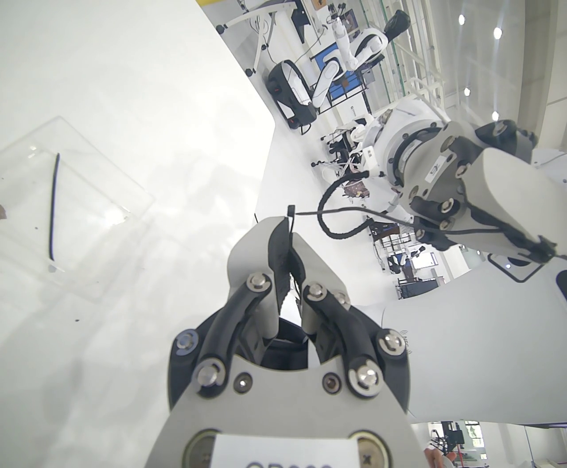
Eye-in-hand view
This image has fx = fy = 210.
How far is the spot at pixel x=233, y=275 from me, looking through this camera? 3.8 inches
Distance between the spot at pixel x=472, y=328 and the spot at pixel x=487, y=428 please 222.9 inches
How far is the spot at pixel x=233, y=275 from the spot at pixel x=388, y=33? 116.4 inches
